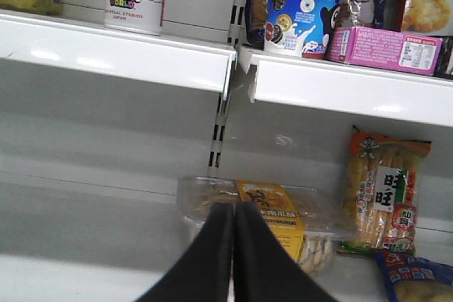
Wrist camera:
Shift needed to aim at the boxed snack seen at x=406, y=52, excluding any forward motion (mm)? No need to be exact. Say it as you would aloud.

right one hundred sixty millimetres, then up thirteen millimetres

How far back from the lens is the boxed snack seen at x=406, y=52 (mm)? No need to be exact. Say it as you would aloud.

three hundred fifty-eight millimetres

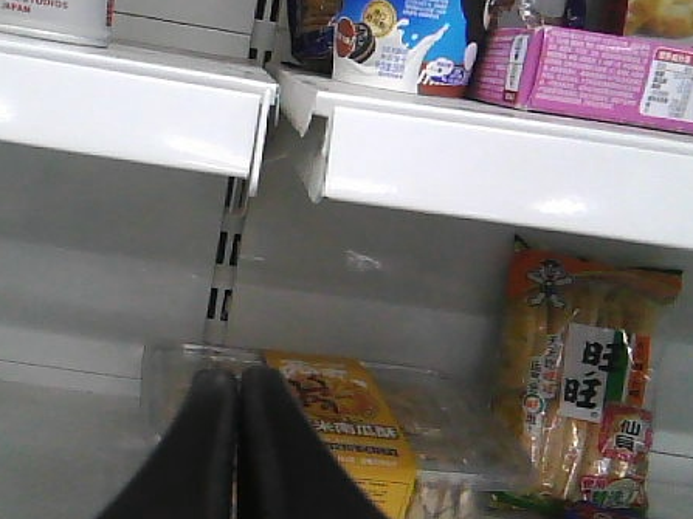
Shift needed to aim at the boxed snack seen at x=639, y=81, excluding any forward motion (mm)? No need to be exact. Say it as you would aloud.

right one hundred sixty-five millimetres, then up sixteen millimetres

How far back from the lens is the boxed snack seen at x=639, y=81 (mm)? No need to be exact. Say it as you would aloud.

three hundred seventeen millimetres

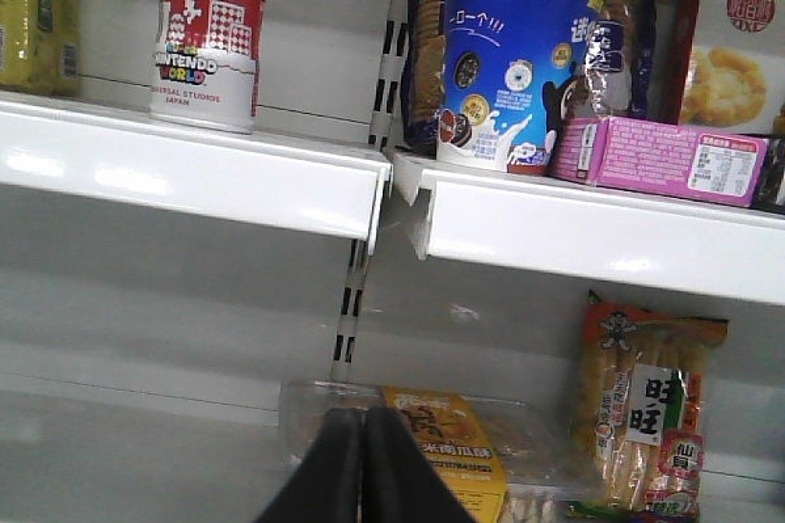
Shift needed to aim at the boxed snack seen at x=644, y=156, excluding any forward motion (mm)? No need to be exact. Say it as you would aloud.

right one hundred forty-two millimetres, then up nineteen millimetres

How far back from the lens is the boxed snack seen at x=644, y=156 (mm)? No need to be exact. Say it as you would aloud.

three hundred twenty-six millimetres

